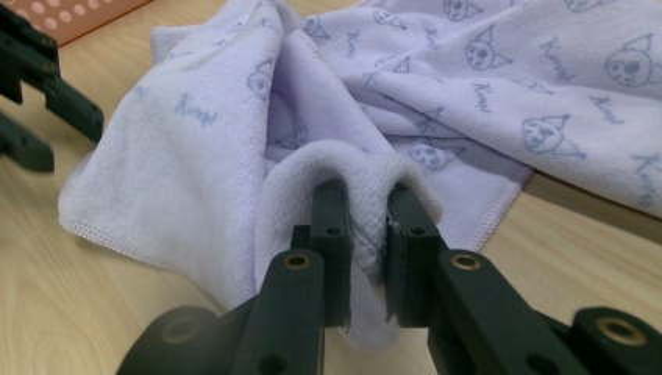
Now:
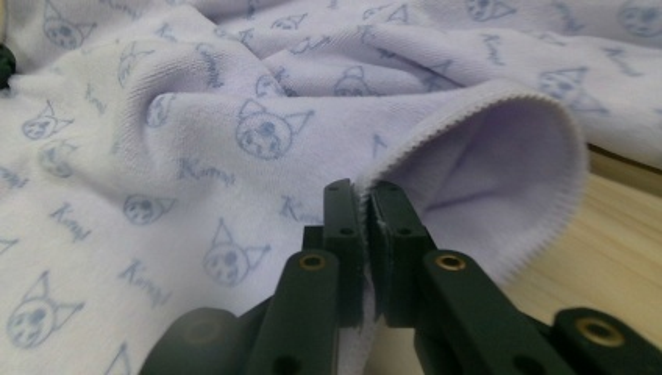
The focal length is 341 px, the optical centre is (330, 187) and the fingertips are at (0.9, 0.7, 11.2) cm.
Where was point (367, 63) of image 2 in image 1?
[371, 105]
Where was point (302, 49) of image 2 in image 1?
[318, 88]
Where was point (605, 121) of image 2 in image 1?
[584, 164]
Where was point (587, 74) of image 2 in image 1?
[570, 121]
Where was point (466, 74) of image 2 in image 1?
[455, 119]
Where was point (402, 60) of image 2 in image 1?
[400, 104]
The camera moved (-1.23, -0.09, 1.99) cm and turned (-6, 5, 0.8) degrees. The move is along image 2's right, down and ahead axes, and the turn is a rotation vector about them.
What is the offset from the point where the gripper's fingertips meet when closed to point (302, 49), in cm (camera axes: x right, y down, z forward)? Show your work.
Match in image 1: (318, 88)
Lens distortion: small, but the shift is too small to rely on once the turn is undone
Depth ~ 18.9 cm
Right of the camera = (x - centre x) * depth / focal length = (302 - 330) * 18.9 / 341 = -1.6 cm
Down from the camera = (y - centre y) * depth / focal length = (49 - 187) * 18.9 / 341 = -7.6 cm
Offset = (right, down, depth) - fingertips = (-1.6, -7.6, 18.9) - (0.9, 0.7, 11.2) = (-2.5, -8.3, 7.7) cm
Between the fingers? no
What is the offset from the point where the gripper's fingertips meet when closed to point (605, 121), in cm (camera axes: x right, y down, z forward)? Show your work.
Match in image 1: (584, 164)
Lens distortion: small
With the camera's turn undone = (584, 164) rotated by (6, -5, -0.8) degrees = (543, 127)
Parallax in x = 543 - 605 = -62 px
Pixels from centre = 543 - 330 = 213 px
Depth = (focal length * move right - pixels from centre * move ahead) / parallax = (341 * (-1.23) - 213 * 1.99) / (-62) = (-419.43 - 423.87) / (-62) = -843.3 / (-62) = 13.6 cm
Right of the camera = (x - centre x) * depth / focal length = (605 - 330) * 13.6 / 341 = 11.0 cm
Down from the camera = (y - centre y) * depth / focal length = (121 - 187) * 13.6 / 341 = -2.6 cm
Offset = (right, down, depth) - fingertips = (11.0, -2.6, 13.6) - (0.9, 0.7, 11.2) = (10.1, -3.3, 2.4) cm
Between the fingers? no
